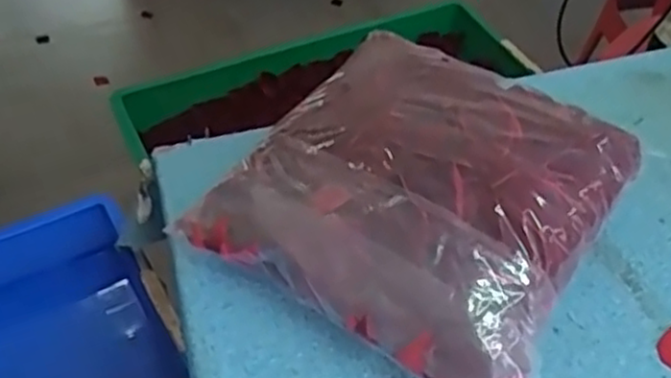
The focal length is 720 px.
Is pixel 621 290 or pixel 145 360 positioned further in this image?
pixel 145 360

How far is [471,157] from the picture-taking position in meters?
0.490

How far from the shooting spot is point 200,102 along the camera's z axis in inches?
40.35

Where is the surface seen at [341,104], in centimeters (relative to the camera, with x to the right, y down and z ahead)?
(0.4, -6.3, 53.7)

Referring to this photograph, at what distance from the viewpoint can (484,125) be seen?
0.512 metres

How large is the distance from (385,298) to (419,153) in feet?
0.343

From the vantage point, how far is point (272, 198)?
19.94 inches

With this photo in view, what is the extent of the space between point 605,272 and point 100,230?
54.6 cm

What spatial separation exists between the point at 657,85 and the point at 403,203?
0.359 metres

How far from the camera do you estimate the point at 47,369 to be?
828 mm

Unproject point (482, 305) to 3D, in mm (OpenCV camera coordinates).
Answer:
(90, 71, 435)

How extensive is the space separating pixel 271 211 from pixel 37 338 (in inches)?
17.79

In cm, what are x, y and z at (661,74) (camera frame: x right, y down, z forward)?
(32.0, -11.3, 69.9)

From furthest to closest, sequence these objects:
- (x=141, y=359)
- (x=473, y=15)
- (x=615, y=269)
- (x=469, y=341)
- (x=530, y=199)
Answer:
(x=473, y=15) → (x=141, y=359) → (x=615, y=269) → (x=530, y=199) → (x=469, y=341)

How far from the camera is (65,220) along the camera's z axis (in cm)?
79.1

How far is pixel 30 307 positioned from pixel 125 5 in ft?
4.809

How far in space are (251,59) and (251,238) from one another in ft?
1.835

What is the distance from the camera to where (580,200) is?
492 mm

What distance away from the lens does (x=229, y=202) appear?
518 mm

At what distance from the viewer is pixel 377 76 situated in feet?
1.821

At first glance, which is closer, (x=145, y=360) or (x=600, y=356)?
(x=600, y=356)

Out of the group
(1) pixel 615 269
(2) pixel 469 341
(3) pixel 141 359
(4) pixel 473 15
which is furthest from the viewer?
(4) pixel 473 15

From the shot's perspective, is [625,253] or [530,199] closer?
[530,199]
